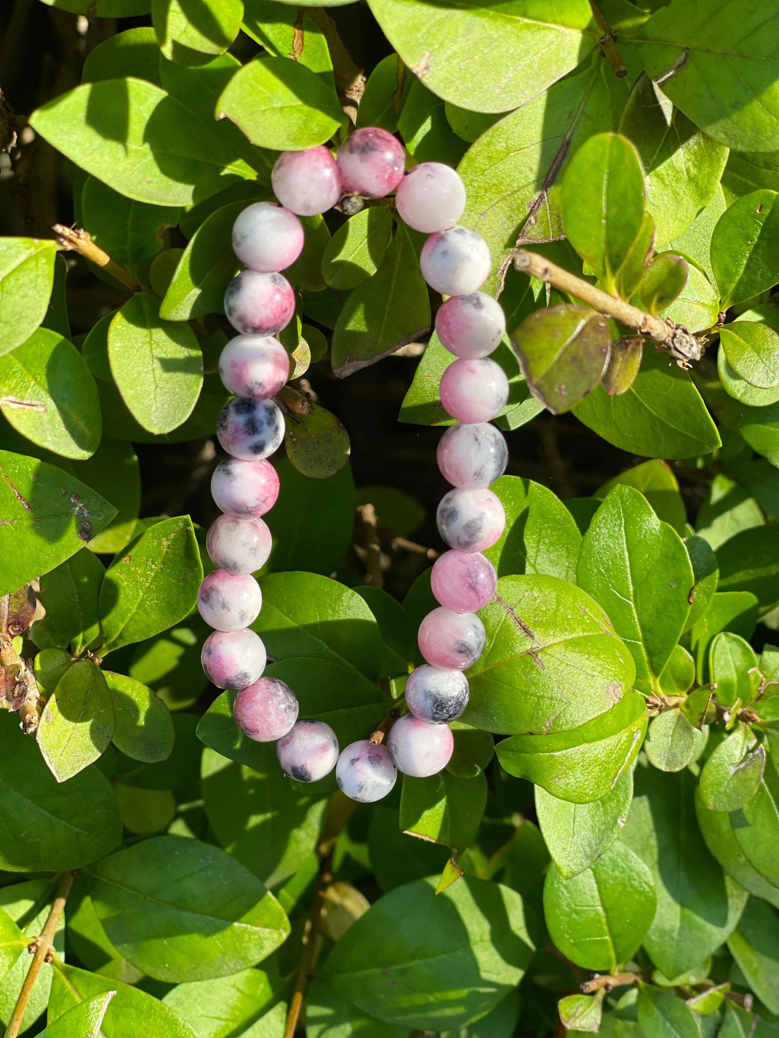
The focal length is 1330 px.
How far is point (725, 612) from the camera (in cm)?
19.4
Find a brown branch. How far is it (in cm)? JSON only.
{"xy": [615, 307], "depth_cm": 15.0}
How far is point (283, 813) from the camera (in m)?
0.202
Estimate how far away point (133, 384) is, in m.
0.156
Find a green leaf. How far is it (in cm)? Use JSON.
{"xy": [140, 142], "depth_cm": 14.9}
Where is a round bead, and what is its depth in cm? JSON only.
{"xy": [267, 237], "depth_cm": 14.9}
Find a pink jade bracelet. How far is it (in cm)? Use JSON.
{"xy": [265, 434], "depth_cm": 15.7}
